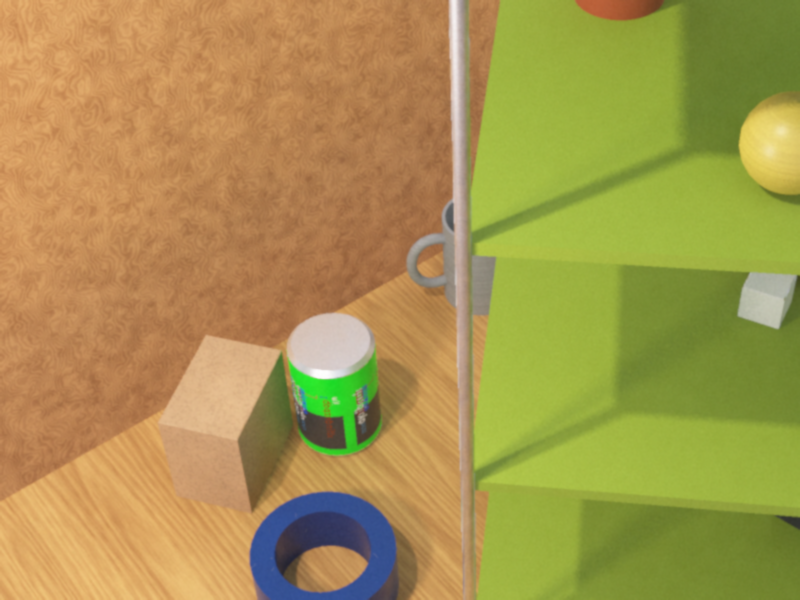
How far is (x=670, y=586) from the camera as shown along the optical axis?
3.692 feet

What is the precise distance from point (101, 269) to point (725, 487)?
0.692 meters

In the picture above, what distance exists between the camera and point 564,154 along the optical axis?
83.5 centimetres

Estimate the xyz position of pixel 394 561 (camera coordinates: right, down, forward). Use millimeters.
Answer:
(-4, 203, 1107)

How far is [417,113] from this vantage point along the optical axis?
5.054 ft

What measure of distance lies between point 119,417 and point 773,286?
0.769m

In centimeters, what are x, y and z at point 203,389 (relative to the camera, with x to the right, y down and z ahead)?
(-16.2, 7.4, 117.3)

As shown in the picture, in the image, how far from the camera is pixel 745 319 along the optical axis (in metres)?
1.030

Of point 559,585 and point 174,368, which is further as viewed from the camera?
point 174,368

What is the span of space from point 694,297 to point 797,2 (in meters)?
0.228

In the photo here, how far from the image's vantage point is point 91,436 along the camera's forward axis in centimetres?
150.6

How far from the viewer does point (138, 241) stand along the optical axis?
139.0cm

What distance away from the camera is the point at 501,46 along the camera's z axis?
0.913 m

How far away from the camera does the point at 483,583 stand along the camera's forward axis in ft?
3.723

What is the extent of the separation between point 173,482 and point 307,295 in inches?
16.97

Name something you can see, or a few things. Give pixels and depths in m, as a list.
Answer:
- block [766,298]: 1.007 m
- box [227,423]: 1.146 m

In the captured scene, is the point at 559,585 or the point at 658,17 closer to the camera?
the point at 658,17

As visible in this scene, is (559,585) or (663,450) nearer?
(663,450)
